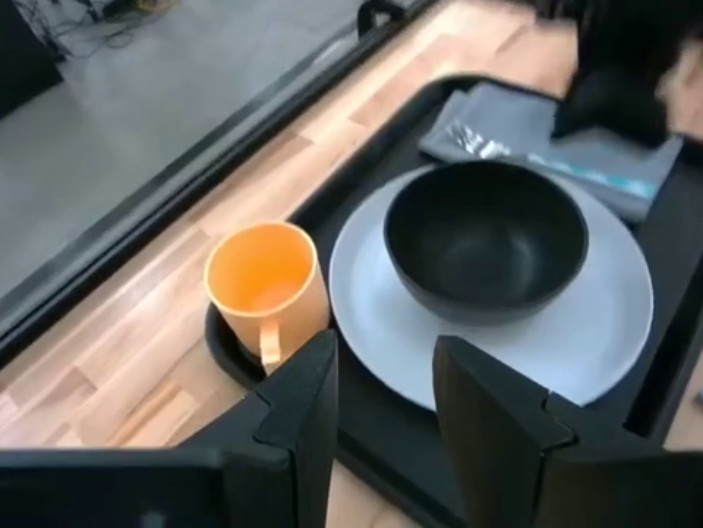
Depth order question: does the surface at column 79, row 43 come after the surface at column 626, row 170 going away from the camera?
yes
For the surface at column 407, row 143 and the surface at column 501, row 241, how much farther from the camera is the first (metres)?
Just about 0.117 m.
From this vantage point, how far off is the surface at column 494, row 96 (metres)?
I'd say 0.548 m.
How far apart, point to point, are the surface at column 217, row 341 and the surface at column 407, row 143 (metres)?
My estimate is 0.308 m.
What's the camera's distance to the surface at column 656, row 173 (metres)?
Its depth is about 0.451 m.
Work out how far the surface at column 217, row 341 is from the camera's viewpoint. I need it in metres.
Estimated at 0.399 m.
